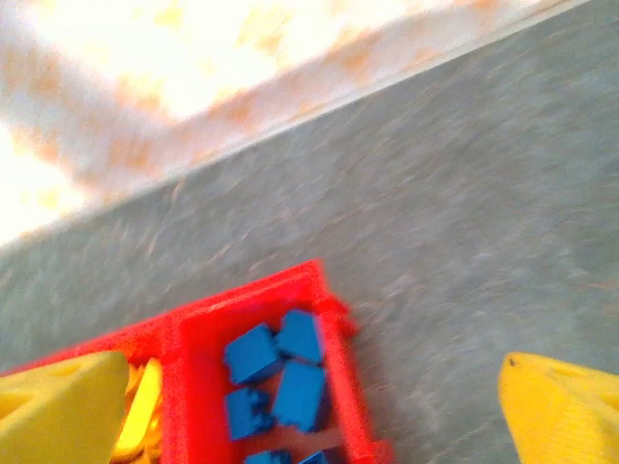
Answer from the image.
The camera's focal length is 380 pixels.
The real-world width of the blue lego at (252,358) is close to 4.2 cm.
The span of the blue brick at (302,401) from edge to edge is 3.7 cm.
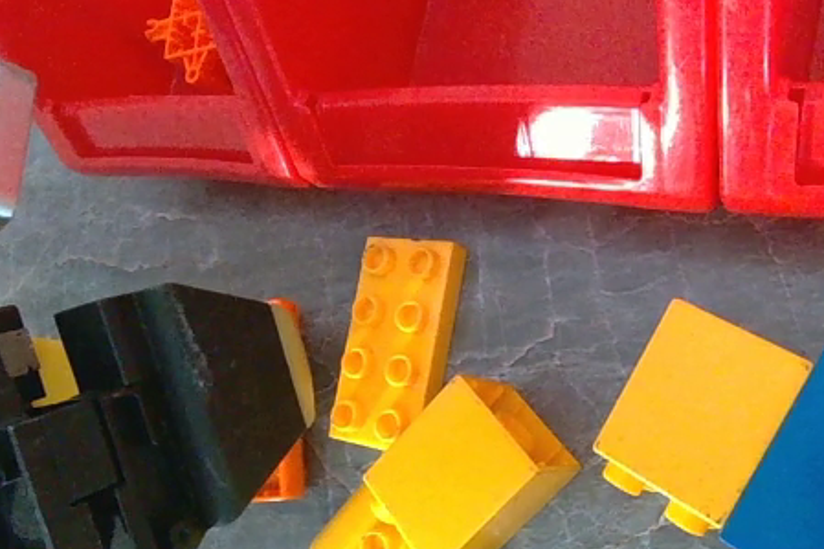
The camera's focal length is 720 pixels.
The real-world width of the smooth-faced yellow block at (700,410) is close to 3.1 cm.
